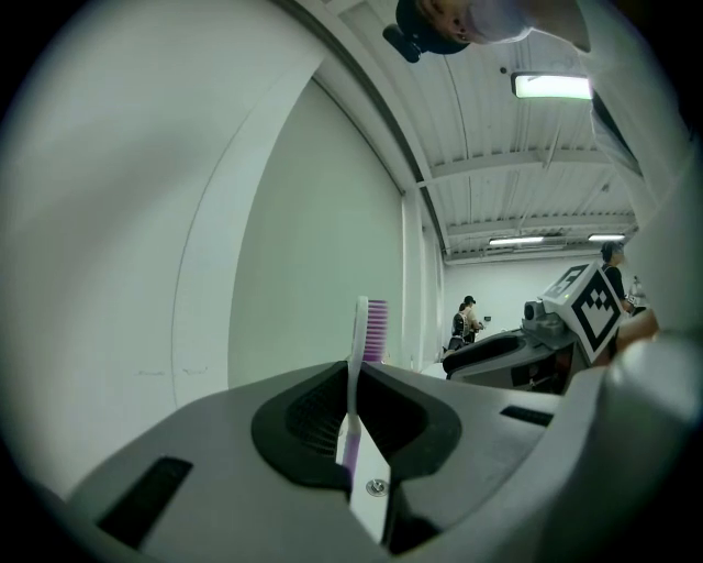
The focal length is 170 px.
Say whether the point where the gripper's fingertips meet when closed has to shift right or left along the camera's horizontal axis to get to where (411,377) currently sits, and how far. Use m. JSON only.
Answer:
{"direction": "right", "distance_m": 0.022}

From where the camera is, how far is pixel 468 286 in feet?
12.141

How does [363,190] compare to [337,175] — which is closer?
[337,175]

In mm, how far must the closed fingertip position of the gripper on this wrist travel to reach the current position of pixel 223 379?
310

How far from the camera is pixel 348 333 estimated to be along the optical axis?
31.35 inches

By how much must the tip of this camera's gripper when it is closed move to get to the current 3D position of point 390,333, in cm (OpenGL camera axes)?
(29.9, -36.7, -114.2)

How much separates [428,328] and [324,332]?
2.049 metres

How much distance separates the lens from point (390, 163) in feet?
4.720

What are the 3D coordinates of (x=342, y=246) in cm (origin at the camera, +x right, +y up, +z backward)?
(-4.6, 16.5, -79.9)

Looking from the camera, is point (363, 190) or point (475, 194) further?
point (475, 194)

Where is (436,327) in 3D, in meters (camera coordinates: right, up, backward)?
(1.277, -0.702, -2.280)

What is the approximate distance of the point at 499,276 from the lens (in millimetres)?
3333

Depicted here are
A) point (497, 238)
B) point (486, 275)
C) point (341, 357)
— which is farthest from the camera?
point (486, 275)

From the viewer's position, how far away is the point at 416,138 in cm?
120.2

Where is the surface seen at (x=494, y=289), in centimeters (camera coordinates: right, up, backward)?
(355.8, -23.0, -336.0)

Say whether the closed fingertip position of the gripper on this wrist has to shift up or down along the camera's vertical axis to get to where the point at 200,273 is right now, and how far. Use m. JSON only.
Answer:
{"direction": "up", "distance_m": 0.066}

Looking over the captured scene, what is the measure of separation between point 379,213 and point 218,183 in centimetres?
113.0

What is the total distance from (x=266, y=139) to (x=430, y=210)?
8.849ft

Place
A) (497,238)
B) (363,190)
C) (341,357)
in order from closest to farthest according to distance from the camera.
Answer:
1. (341,357)
2. (363,190)
3. (497,238)

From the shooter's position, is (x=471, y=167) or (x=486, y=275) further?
(x=486, y=275)

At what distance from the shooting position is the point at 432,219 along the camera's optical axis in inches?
101.00

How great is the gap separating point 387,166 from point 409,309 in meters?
1.448

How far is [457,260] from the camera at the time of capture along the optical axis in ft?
12.138

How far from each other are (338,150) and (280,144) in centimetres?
44.4

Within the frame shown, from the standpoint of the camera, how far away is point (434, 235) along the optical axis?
2717 mm

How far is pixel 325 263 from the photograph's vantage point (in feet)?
2.279

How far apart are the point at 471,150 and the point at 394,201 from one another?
115.6 cm
